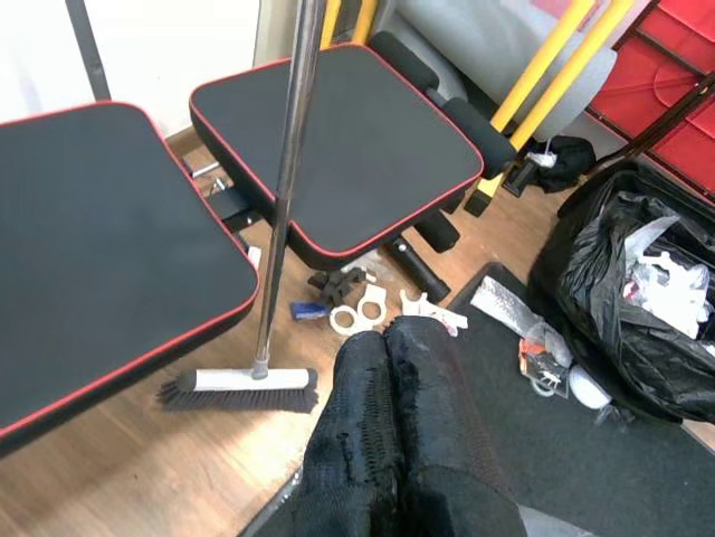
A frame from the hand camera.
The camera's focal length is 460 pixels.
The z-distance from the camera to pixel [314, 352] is 86cm.
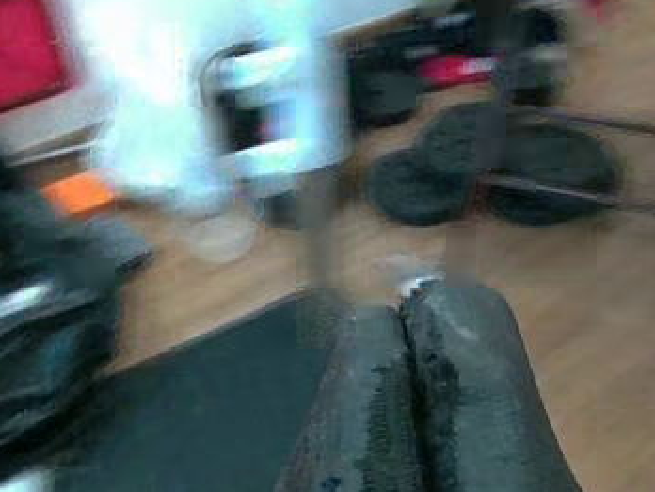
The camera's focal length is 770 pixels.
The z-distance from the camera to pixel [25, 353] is 100cm.
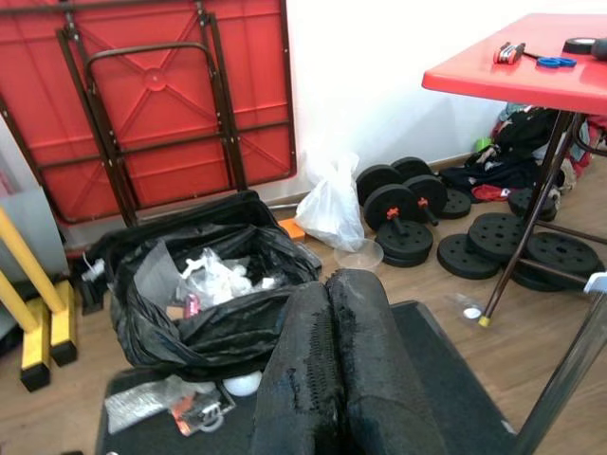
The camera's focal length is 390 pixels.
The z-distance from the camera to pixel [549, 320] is 112cm.
